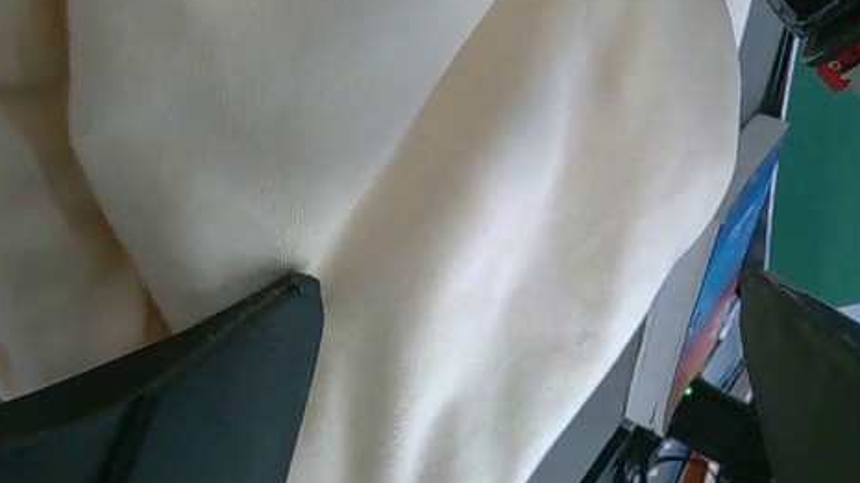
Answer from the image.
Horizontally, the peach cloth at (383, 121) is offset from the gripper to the left.
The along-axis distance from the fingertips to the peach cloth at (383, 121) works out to 16 millimetres.
